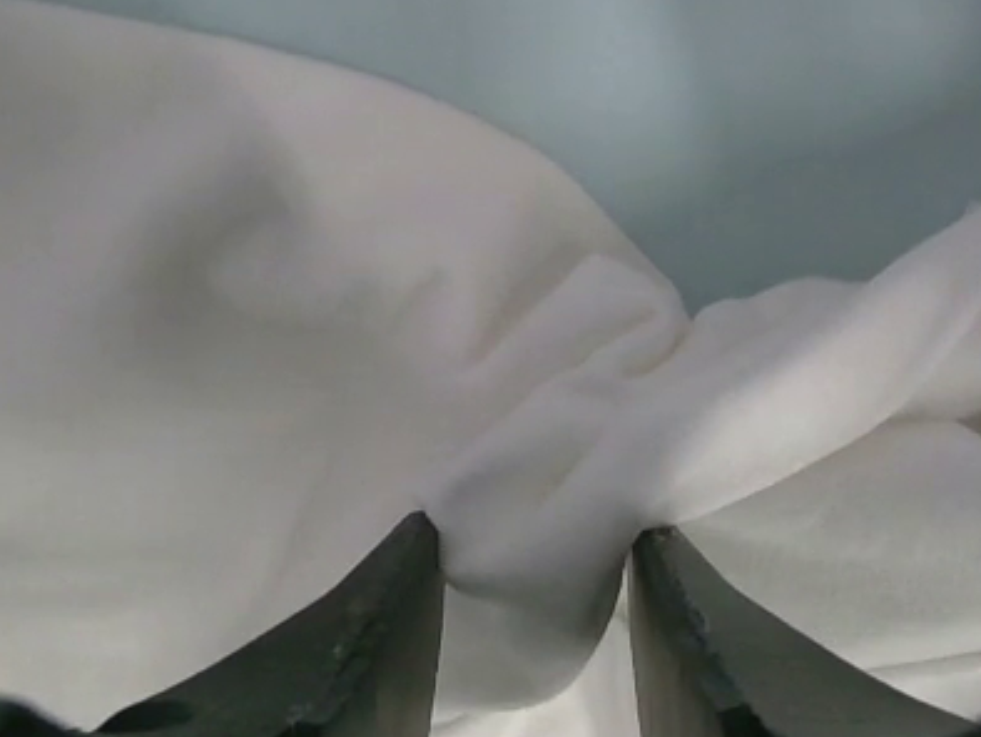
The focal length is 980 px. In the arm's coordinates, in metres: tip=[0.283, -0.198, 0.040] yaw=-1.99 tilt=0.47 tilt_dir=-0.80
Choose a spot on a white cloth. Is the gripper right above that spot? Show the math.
White cloth: pixel (113, 364)
Going straight down, the gripper lands at: (531, 536)
Offset right in the image ≈ -0.063 m
Offset up in the image ≈ 0.022 m
Image right, in the arm's axes = (cos(yaw), sin(yaw)) = (cos(-1.99), sin(-1.99)) = (-0.407, -0.913)
Image up, in the arm's axes = (-sin(yaw), cos(yaw)) = (0.913, -0.407)
Move = offset right · image right + offset up · image up = -0.063 · (-0.407, -0.913) + 0.022 · (0.913, -0.407) = (0.046, 0.049) m
Target = tip + move = (0.283, -0.198) + (0.046, 0.049) = (0.329, -0.149) m
Distance to move = √(0.046² + 0.049²) = 0.067 m
Lined up (within 0.02 m)? 0.067 ≥ 0.02, so no
